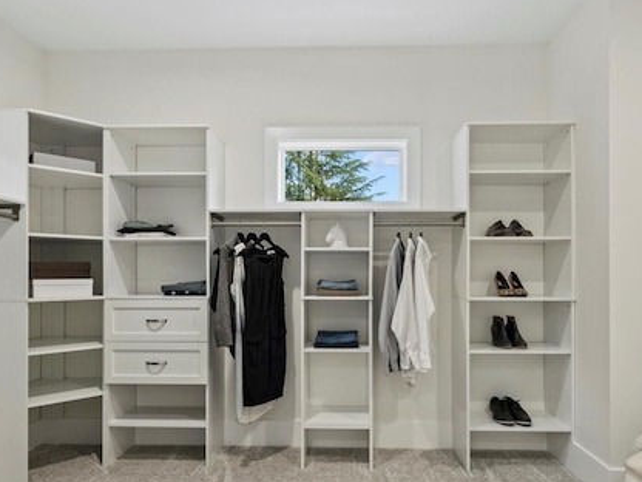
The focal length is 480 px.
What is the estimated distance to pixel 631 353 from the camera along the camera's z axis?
2519 millimetres

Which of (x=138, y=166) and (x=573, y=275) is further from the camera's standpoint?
(x=138, y=166)

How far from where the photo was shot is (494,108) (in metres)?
3.47

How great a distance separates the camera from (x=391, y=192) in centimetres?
357

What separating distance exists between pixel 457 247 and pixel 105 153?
95.0 inches

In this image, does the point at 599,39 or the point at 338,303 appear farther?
the point at 338,303

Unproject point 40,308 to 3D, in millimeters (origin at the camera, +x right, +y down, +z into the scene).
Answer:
(-1991, 484, 3487)

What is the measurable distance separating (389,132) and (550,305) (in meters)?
1.65

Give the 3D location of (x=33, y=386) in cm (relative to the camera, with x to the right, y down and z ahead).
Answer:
(-194, 99, 328)

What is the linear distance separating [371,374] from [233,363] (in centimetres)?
107

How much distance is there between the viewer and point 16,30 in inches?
134

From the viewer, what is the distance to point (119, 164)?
3.33 m

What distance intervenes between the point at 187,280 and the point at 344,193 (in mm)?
1321

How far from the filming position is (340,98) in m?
3.55

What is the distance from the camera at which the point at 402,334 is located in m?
2.98

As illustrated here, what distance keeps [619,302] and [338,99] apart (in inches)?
88.4

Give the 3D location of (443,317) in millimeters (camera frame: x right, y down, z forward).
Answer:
(883, 552, 3412)

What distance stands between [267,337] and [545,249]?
6.60 ft

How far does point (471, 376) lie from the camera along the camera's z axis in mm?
3351

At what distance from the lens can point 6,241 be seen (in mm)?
2811
